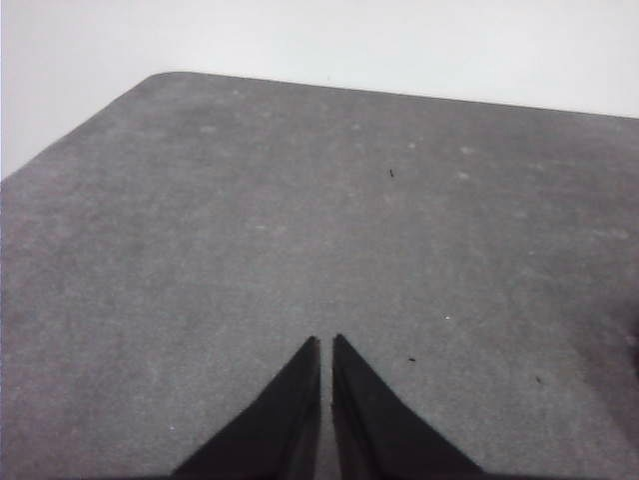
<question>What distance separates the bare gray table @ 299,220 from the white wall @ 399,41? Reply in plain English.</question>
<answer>Roughly 41.0 cm.</answer>
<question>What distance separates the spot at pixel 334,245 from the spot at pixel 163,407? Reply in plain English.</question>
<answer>Estimated: 17.6 cm.</answer>
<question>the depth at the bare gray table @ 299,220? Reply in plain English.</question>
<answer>The depth is 38.5 cm.</answer>
